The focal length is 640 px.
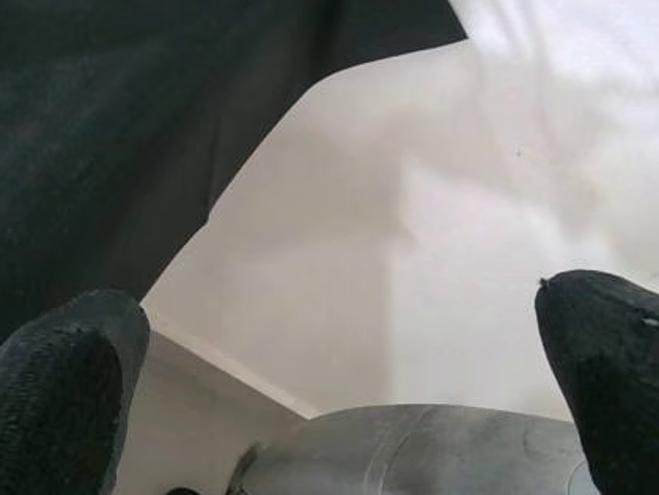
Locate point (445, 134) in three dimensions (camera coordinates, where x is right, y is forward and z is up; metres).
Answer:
(0.090, 0.495, 0.088)

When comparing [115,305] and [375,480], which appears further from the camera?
[375,480]

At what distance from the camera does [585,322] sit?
90mm

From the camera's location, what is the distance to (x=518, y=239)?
0.536 metres

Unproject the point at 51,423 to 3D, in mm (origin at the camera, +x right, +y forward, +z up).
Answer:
(-30, 68, -19)

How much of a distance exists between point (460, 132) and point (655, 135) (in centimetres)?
13.2

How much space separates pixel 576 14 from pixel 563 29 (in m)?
0.012

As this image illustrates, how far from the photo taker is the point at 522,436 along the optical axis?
0.324 metres

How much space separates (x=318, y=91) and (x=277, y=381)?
1.627ft

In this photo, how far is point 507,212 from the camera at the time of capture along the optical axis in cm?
52.2

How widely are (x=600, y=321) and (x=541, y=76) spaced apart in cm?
38.3

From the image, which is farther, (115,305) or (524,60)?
(524,60)

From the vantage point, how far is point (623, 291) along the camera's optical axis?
0.292 ft

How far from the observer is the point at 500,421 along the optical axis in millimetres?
346

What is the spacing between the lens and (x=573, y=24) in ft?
1.315

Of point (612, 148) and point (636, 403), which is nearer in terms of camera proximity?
point (636, 403)

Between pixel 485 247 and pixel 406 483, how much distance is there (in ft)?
0.846

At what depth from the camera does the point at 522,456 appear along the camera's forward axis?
311 mm

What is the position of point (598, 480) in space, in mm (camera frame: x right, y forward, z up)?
(35, 86, -31)

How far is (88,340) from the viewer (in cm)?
7.9

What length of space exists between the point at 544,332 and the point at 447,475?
26.0 centimetres
